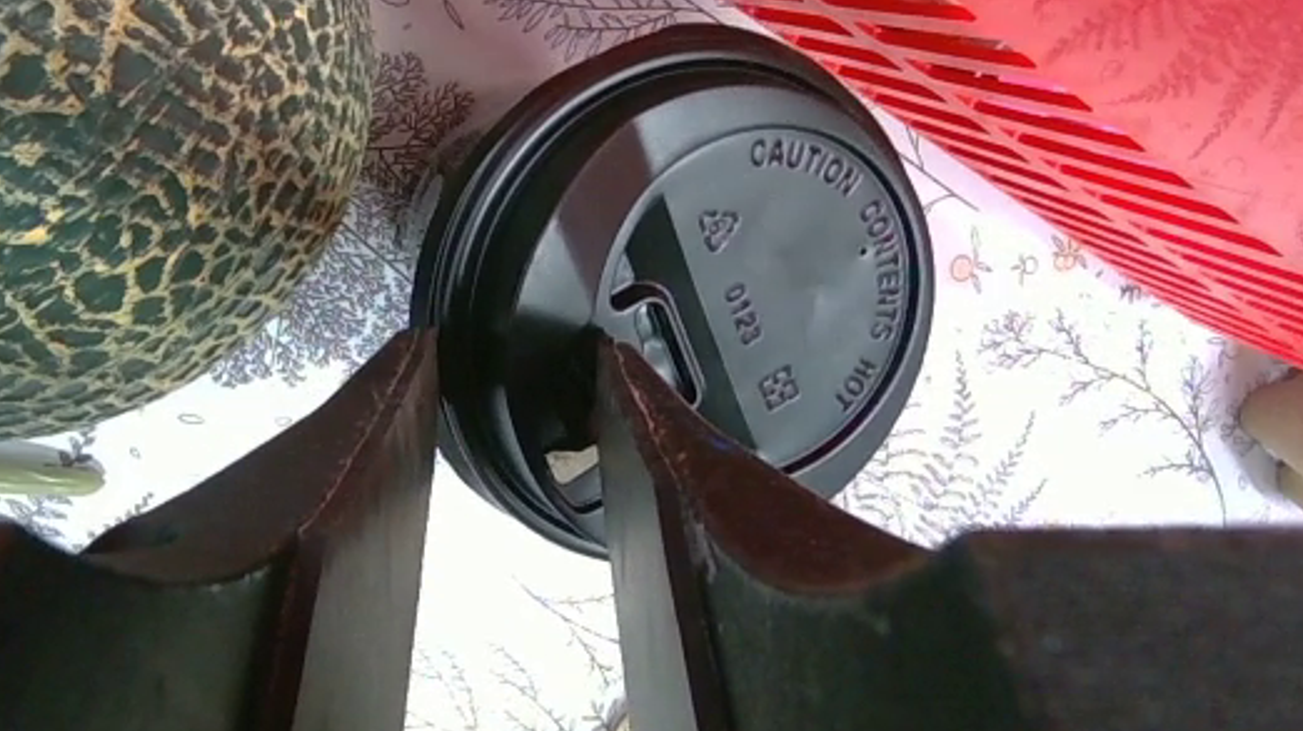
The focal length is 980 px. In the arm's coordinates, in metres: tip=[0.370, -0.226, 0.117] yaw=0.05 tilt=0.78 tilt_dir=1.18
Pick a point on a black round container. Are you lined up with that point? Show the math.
Black round container: at (690, 195)
Spot straight below the gripper: (515, 361)
Offset right in the image ≈ 0.025 m
Offset up in the image ≈ 0.025 m
Image right, in the arm's axes = (cos(yaw), sin(yaw)) = (cos(0.05), sin(0.05)) = (0.999, 0.050)
Image up, in the arm's axes = (-sin(yaw), cos(yaw)) = (-0.050, 0.999)
Move = offset right · image right + offset up · image up = 0.025 · (0.999, 0.050) + 0.025 · (-0.050, 0.999) = (0.024, 0.026) m
New position = tip + move = (0.370, -0.226) + (0.024, 0.026) = (0.394, -0.200) m
Distance to move = √(0.024² + 0.026²) = 0.035 m
Lined up (within 0.02 m)? 0.035 ≥ 0.02, so no
